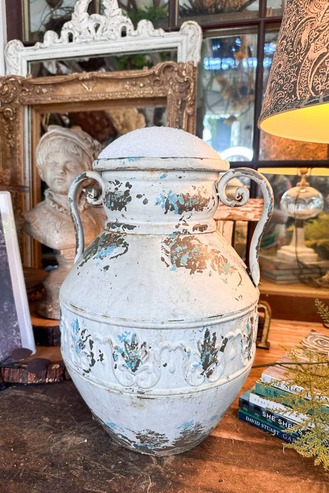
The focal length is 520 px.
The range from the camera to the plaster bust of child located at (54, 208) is 1116 mm.
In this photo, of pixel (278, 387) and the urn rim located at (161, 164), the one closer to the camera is the urn rim located at (161, 164).
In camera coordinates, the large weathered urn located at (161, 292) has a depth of 696 mm.
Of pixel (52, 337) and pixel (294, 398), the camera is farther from pixel (52, 337).
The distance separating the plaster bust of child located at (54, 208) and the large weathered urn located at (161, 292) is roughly 501 mm.
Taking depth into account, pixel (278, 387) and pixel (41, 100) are 919 mm apart.
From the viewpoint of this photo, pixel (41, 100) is 1323 mm away.
